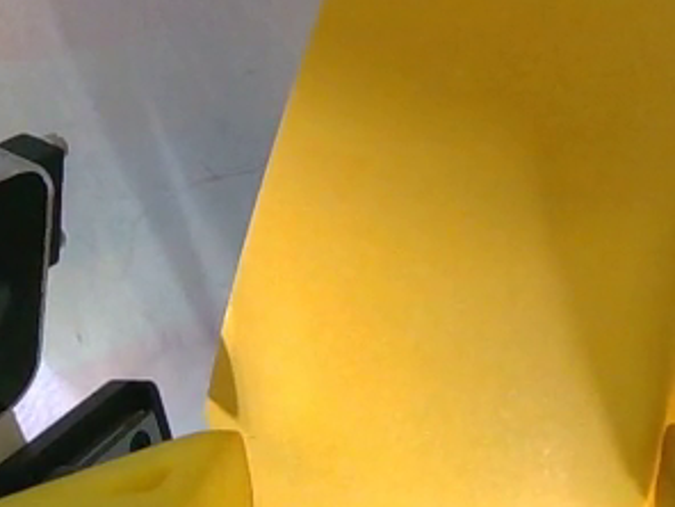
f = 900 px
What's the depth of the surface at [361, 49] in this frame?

9.3 cm

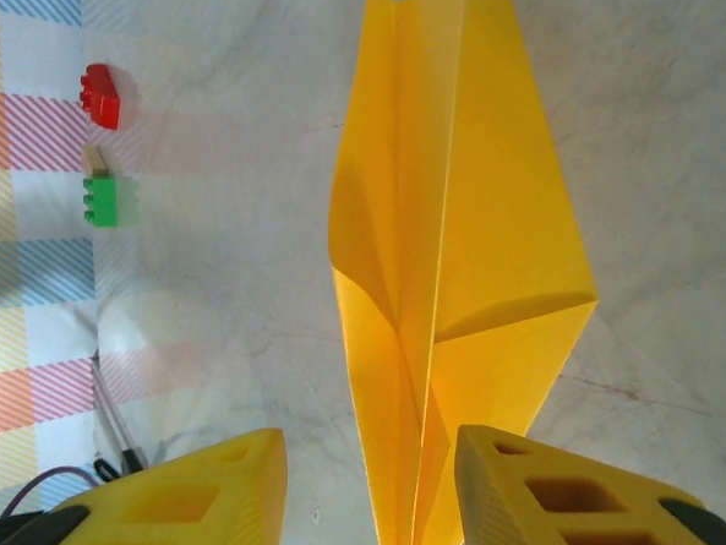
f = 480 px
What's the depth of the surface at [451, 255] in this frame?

11.4 cm

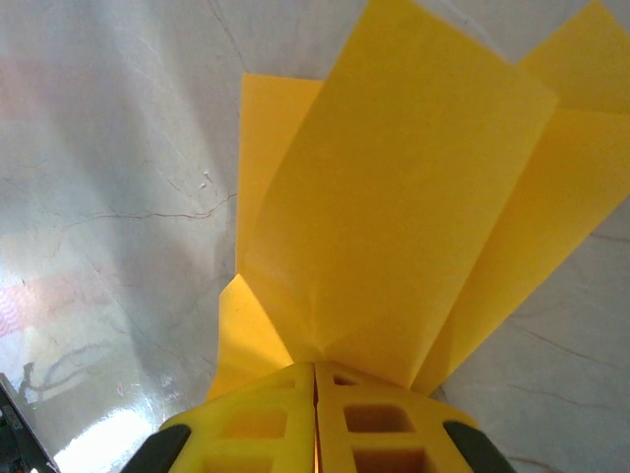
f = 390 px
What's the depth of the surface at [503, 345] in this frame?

6.4 cm

